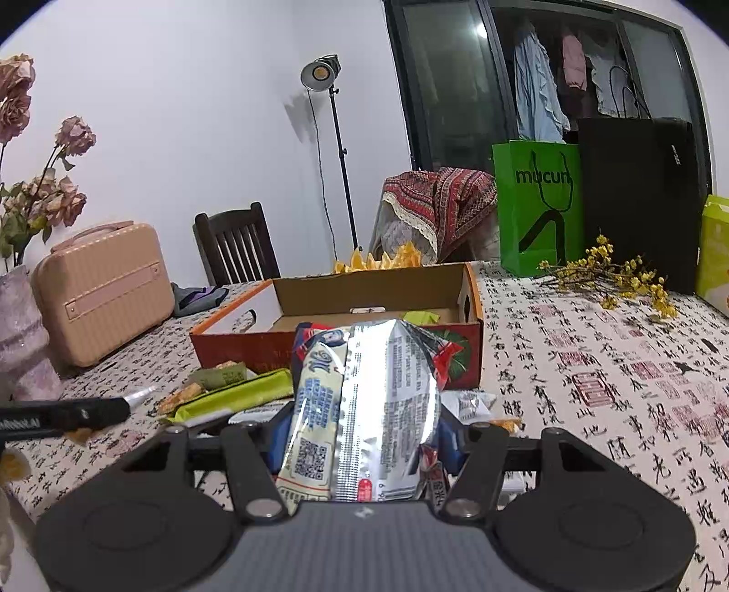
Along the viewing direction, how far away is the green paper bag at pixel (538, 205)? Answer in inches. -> 22.0 inches
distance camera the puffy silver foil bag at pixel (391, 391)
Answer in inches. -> 5.0 inches
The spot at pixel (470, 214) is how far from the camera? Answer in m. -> 1.161 metres
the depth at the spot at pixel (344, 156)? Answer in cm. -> 173.8 centimetres
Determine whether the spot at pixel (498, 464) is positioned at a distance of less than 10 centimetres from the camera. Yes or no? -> yes
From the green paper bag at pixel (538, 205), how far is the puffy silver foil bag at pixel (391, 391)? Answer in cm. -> 59.8 centimetres
